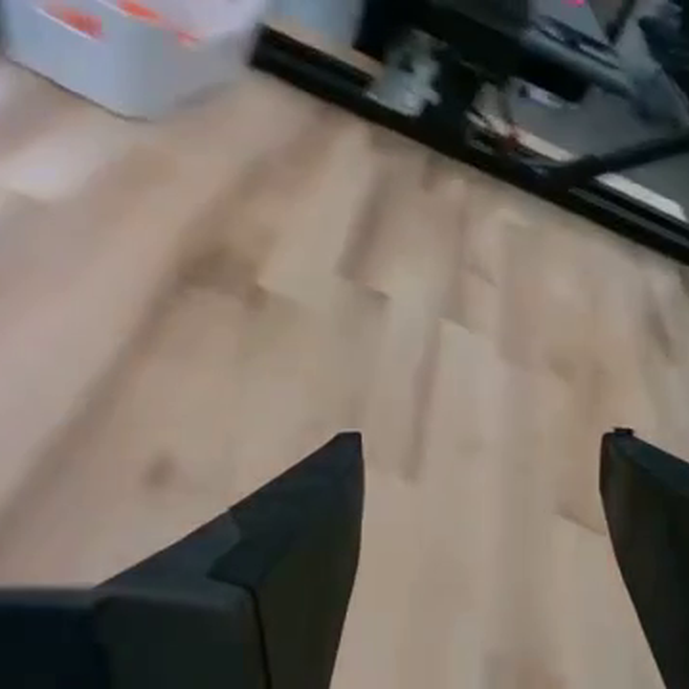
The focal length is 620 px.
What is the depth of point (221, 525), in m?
0.071
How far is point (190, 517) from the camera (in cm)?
28.0
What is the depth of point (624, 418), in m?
0.465
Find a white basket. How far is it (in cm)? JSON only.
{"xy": [140, 66], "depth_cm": 45.2}
